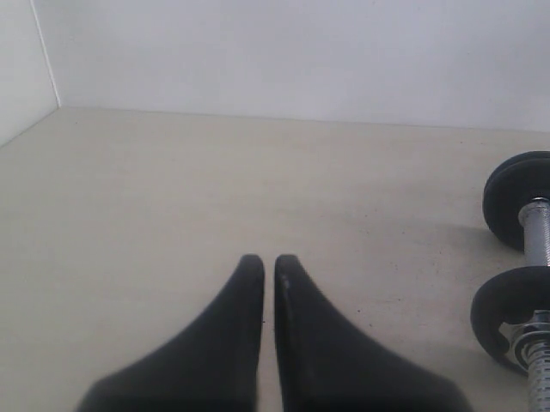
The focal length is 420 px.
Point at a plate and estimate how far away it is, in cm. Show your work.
Pixel: (520, 200)
Opposite edges: (516, 155), (516, 249)
Span in the image = 249 - 155 = 94 px
Physical span ≈ 8.7 cm
Distance from the camera = focal length × physical span / span in the image = 420 × 8.7 / 94 = 38.9 cm
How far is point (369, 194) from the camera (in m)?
0.479
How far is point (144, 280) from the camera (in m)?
0.360
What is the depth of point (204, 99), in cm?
66.3
